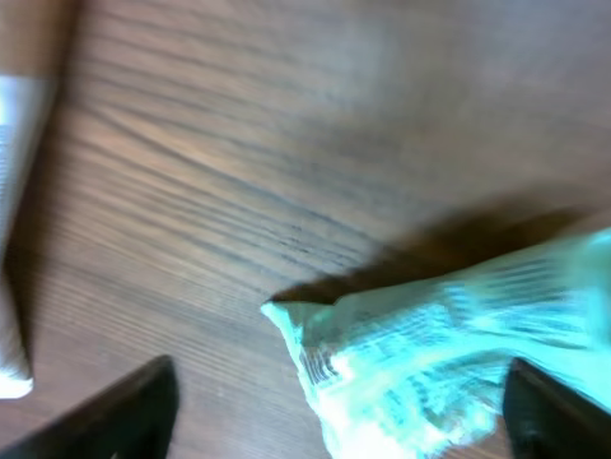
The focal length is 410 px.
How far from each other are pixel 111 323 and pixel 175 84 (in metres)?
0.117

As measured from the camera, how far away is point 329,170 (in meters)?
0.142

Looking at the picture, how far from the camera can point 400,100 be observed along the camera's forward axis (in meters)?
0.127

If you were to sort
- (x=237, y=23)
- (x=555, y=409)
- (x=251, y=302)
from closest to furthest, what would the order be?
(x=555, y=409) → (x=237, y=23) → (x=251, y=302)

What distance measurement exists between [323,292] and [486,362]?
6.4 cm

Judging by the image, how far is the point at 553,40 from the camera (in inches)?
4.33

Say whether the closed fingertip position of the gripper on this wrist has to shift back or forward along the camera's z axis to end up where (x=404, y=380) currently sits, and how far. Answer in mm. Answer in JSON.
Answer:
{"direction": "forward", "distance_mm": 47}

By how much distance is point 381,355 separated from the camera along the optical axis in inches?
5.47

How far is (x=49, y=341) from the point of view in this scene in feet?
0.705

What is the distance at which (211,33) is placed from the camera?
13.2 centimetres

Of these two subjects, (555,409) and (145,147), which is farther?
(145,147)

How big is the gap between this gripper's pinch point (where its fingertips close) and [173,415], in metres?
0.038

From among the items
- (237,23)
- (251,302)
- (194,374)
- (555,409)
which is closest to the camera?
(555,409)

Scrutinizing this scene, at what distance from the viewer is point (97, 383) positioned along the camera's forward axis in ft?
0.724

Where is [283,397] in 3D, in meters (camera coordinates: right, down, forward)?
(-0.010, 0.078, 0.195)

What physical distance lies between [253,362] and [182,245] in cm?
6.3

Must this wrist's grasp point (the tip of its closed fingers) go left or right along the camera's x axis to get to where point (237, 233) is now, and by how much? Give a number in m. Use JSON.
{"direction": "left", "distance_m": 0.033}

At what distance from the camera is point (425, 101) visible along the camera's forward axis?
0.411 feet

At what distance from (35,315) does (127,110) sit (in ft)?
0.400

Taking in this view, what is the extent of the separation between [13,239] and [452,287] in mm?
185

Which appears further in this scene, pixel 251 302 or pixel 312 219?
pixel 251 302

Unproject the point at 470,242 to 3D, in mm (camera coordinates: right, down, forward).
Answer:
(58, 5, 141)

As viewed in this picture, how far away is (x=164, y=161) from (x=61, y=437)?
0.359 feet

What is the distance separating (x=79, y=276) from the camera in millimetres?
190

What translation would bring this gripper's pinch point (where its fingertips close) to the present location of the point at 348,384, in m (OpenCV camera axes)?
(0.008, 0.020, 0.050)

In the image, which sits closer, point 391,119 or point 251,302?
point 391,119

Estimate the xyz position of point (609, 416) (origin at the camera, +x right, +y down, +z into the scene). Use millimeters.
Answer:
(49, 30, 62)
